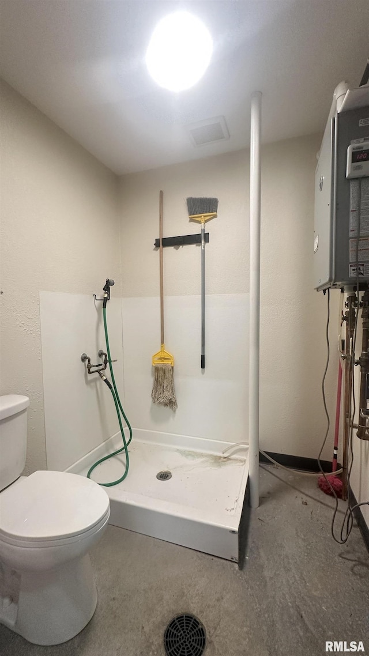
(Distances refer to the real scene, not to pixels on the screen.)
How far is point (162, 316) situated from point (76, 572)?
1473mm

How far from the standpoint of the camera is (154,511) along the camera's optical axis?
1233mm

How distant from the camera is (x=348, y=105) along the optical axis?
91 cm

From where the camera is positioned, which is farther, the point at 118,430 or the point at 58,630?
the point at 118,430

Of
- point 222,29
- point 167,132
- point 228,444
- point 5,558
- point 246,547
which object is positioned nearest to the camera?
point 5,558

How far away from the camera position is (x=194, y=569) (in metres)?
1.08

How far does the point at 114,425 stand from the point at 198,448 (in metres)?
0.73

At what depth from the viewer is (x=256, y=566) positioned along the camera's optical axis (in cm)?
108

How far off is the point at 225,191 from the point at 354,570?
2250mm

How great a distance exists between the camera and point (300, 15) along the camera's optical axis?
37.2 inches

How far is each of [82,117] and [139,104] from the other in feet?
1.22

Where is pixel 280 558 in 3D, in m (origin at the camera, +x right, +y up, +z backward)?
(0.45, -1.09, -1.12)

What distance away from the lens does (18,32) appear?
0.99 meters

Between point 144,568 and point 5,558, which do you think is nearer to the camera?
point 5,558

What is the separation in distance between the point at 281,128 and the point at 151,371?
1.96 metres

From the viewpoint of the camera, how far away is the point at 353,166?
0.91 metres

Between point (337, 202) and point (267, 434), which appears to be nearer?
point (337, 202)

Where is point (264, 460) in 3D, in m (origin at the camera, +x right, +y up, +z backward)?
(0.62, -1.02, -1.81)

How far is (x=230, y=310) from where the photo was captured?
5.84 ft

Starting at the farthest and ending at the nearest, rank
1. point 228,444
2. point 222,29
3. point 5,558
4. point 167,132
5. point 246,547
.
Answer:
point 228,444
point 167,132
point 246,547
point 222,29
point 5,558

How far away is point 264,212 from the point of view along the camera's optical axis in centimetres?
168

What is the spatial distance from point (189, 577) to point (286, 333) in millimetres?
1431

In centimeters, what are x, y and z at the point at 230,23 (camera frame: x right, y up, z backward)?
(19, 125, -97)
